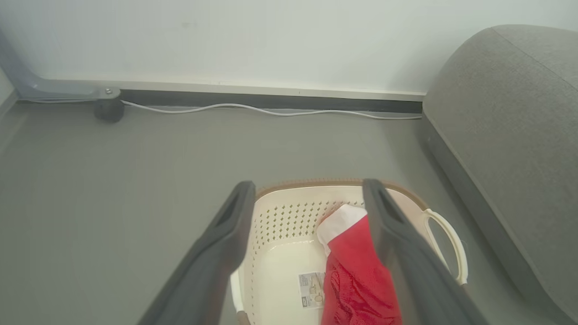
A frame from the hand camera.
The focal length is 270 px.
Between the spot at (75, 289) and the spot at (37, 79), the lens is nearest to the spot at (75, 289).
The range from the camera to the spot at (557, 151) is 35.6 centimetres.
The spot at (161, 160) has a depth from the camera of 63.3 centimetres.
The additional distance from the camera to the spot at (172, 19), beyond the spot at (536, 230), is 22.3 centimetres.
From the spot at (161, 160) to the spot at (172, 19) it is 31.0 centimetres.
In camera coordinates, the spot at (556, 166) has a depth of 35.7 centimetres.
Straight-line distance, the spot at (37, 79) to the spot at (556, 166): 103.1 centimetres.
